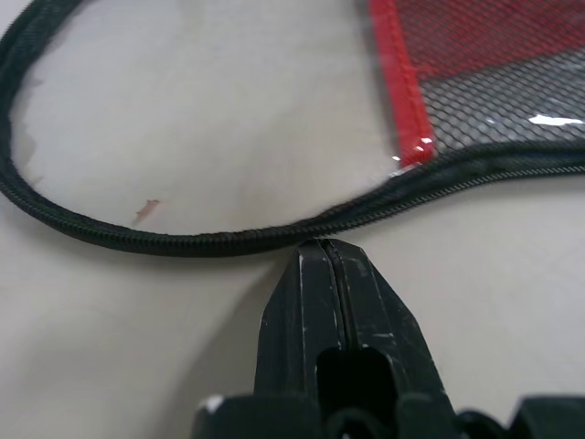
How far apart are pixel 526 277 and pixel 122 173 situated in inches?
4.76

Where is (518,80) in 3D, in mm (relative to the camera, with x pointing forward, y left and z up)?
(114, -71, 46)

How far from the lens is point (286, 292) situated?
0.072m

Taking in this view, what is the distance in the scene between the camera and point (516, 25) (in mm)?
128

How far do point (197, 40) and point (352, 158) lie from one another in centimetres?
8.1

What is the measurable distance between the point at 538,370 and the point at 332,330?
60mm

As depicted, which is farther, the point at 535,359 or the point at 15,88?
the point at 15,88

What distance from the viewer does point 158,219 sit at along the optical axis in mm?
102

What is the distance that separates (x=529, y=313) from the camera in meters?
0.092

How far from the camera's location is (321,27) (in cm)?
13.6

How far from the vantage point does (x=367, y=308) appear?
0.066 m

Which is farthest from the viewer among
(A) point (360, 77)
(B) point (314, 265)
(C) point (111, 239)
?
(A) point (360, 77)

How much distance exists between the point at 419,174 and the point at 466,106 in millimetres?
32

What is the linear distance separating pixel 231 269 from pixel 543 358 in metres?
0.080

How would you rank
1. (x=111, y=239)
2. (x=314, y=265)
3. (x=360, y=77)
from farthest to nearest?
(x=360, y=77) → (x=111, y=239) → (x=314, y=265)

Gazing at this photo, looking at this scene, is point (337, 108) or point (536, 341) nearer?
point (536, 341)

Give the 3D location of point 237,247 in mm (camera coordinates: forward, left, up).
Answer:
(95, 15, -6)

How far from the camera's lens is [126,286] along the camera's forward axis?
0.096 metres

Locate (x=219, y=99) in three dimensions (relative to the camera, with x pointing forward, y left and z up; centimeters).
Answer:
(12.6, 2.6, 4.3)

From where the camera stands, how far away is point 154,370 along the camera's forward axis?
0.293ft

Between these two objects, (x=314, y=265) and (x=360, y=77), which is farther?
(x=360, y=77)

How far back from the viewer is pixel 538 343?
0.089 metres
